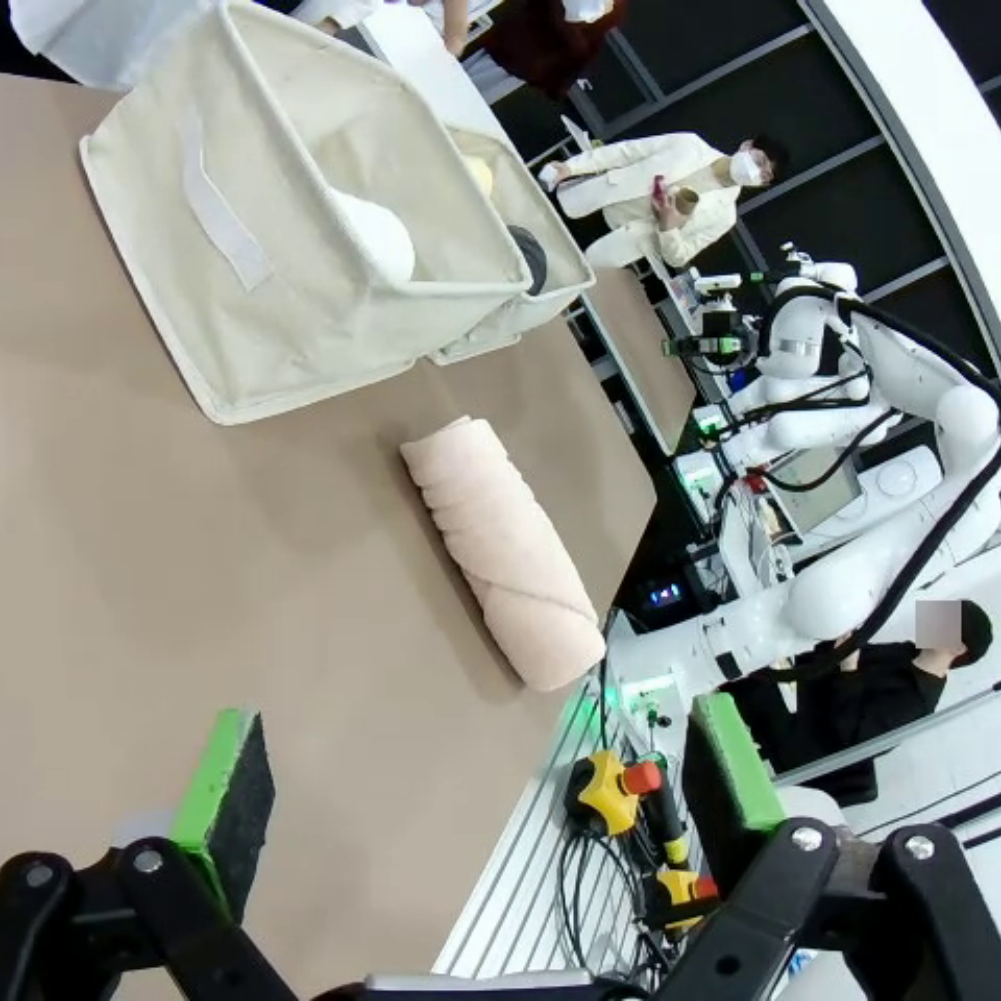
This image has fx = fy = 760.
The overall length of the cream towel works out to 21 centimeters.
Edge to edge, the cream towel spans 7 centimeters.
The range from the camera to the cream towel is 54 centimeters.
